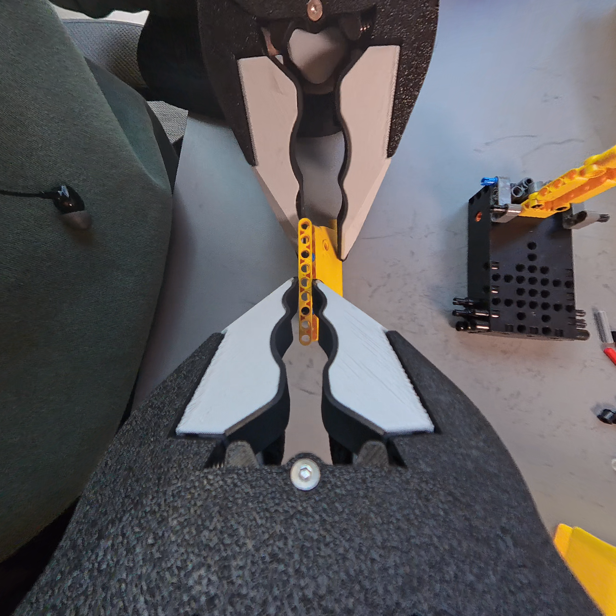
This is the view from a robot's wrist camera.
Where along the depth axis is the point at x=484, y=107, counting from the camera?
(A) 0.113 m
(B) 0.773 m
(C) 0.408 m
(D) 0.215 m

(D)

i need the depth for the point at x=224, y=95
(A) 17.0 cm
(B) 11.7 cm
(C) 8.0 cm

(B)

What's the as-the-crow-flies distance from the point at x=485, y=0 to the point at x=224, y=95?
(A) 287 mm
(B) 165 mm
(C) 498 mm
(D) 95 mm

(A)

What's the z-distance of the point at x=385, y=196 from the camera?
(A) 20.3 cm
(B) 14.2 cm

(A)

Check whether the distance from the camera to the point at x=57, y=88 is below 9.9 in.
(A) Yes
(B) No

(A)

